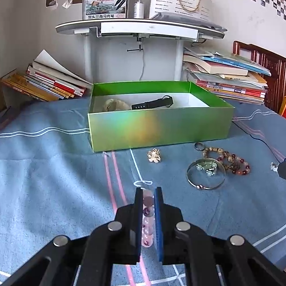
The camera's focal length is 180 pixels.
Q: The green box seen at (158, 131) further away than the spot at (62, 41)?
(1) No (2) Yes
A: (1) No
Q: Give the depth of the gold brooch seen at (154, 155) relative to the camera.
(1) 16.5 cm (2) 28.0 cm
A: (2) 28.0 cm
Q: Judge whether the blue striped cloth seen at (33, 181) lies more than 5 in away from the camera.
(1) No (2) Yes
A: (2) Yes
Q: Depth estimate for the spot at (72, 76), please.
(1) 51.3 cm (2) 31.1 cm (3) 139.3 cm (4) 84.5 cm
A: (1) 51.3 cm
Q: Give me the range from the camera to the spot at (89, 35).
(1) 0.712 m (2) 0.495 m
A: (2) 0.495 m
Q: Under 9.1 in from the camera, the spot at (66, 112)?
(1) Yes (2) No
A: (2) No
